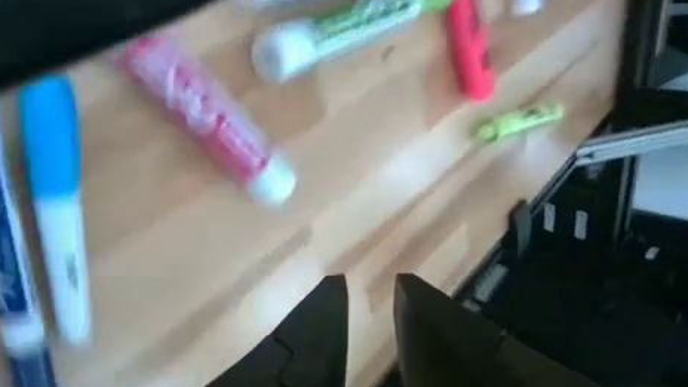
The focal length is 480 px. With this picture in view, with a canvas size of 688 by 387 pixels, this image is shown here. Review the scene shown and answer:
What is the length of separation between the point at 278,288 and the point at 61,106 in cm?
12.5

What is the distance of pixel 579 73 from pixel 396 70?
28.6 centimetres

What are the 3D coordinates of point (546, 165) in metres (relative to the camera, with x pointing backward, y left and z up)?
(-0.450, -0.187, 0.026)

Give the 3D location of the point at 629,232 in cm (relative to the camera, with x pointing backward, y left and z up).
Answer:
(-67.2, -39.6, -5.4)

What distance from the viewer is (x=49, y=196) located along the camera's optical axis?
0.132m

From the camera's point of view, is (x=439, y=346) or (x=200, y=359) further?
(x=200, y=359)

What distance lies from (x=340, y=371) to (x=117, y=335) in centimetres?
12.5

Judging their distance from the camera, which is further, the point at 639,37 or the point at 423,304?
the point at 639,37

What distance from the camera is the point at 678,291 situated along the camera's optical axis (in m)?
0.624

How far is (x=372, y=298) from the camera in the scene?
285 mm

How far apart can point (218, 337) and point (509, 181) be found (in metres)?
0.278

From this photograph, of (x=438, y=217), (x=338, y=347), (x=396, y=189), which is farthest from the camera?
(x=438, y=217)

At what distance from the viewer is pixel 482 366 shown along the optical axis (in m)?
0.064

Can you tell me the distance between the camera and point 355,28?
198mm

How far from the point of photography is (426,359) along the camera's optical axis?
82 mm

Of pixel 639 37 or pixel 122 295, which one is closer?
pixel 122 295

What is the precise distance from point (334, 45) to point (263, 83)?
3.2 centimetres

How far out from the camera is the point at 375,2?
0.206 metres

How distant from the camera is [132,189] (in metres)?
0.160

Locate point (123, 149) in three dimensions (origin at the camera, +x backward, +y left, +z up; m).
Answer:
(-0.155, 0.072, 0.014)

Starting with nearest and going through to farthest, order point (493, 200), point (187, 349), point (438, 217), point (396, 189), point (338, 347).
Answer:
point (338, 347)
point (187, 349)
point (396, 189)
point (438, 217)
point (493, 200)

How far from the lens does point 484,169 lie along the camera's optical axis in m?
0.356

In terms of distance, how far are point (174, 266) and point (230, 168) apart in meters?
0.043
